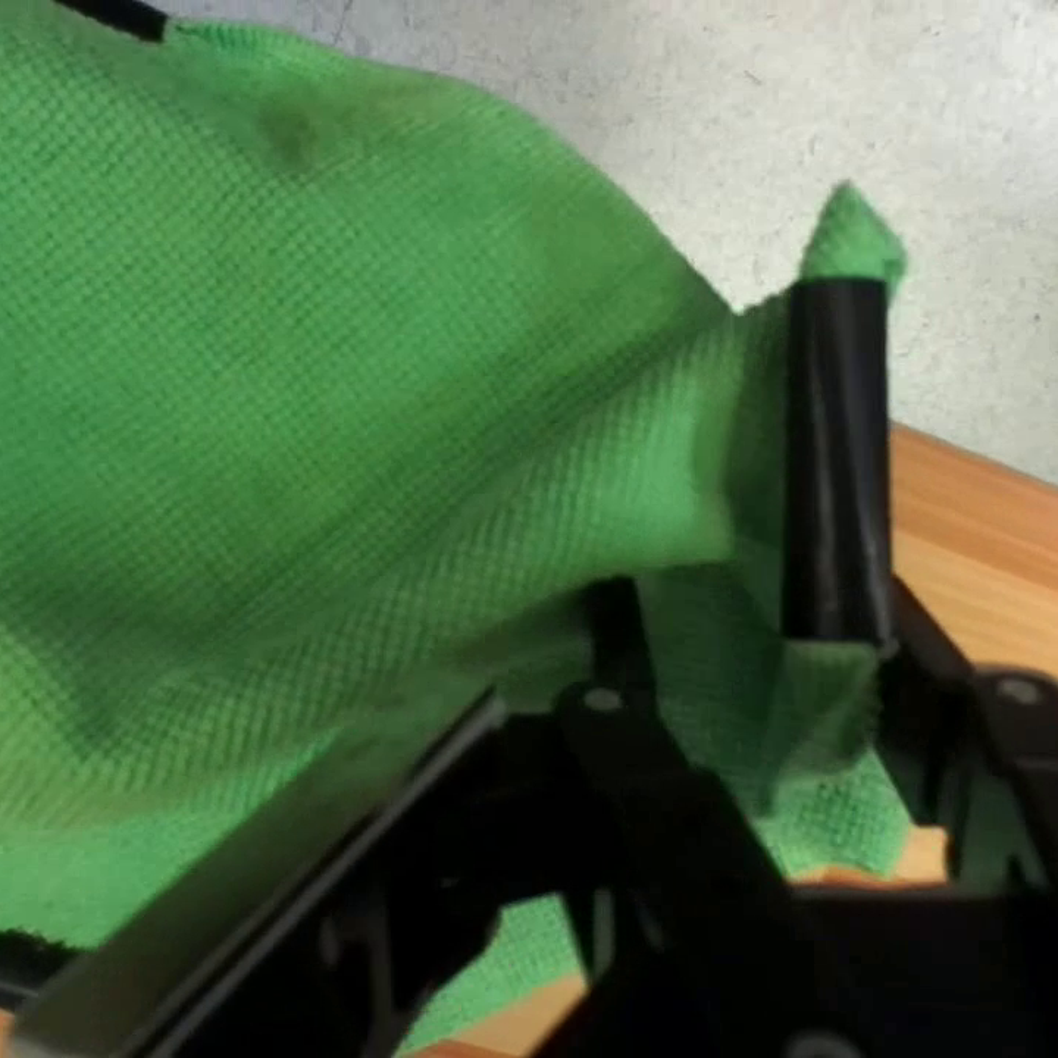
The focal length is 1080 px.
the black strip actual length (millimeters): 46
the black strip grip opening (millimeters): 13
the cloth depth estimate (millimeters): 157
